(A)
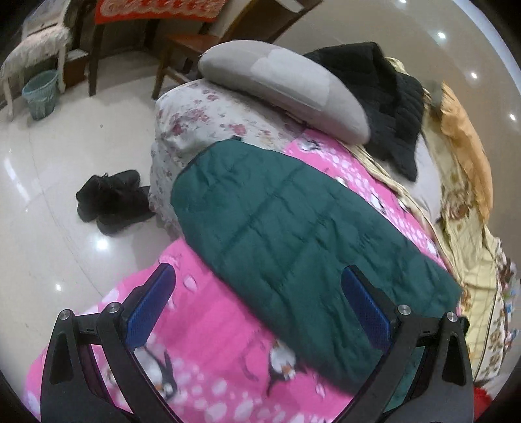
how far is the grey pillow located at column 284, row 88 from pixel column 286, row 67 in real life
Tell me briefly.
Close to 76 mm.
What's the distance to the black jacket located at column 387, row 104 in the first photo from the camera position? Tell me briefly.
About 482 mm.
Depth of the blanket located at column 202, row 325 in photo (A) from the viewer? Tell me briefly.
That's 118 mm.
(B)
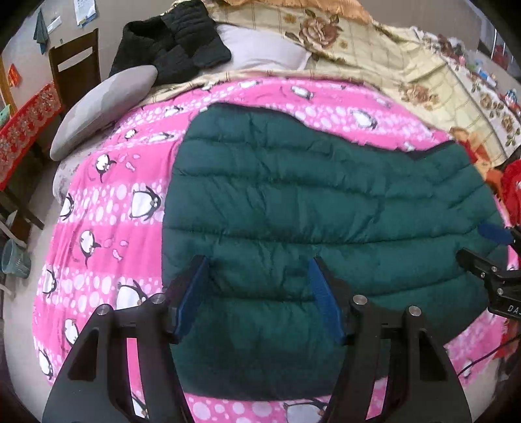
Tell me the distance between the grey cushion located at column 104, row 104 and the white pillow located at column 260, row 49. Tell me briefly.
Roughly 538 mm.
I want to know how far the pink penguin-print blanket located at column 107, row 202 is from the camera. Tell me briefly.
Around 250 mm.
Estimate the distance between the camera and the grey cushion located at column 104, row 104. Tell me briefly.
Roughly 365 mm.
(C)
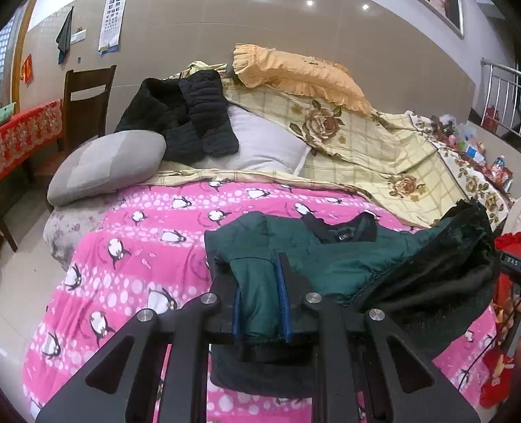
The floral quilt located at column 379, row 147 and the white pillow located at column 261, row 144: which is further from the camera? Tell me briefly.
Probably the floral quilt.
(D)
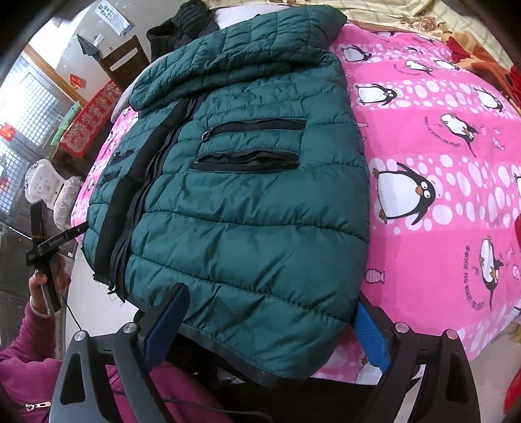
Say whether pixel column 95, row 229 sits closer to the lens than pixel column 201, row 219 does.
No.
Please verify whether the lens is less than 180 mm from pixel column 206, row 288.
Yes.
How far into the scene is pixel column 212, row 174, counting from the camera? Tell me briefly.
About 163 mm.
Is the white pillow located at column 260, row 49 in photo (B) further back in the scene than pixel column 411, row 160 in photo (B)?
Yes.
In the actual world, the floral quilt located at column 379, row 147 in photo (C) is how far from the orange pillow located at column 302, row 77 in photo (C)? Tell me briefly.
Close to 549 mm.
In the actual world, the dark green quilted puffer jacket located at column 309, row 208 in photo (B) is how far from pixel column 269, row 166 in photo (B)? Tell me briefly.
About 48 mm apart.
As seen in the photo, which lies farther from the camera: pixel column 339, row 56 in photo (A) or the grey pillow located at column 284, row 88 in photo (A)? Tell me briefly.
That's pixel column 339, row 56 in photo (A).
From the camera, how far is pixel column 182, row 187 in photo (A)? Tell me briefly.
That's 183 mm.
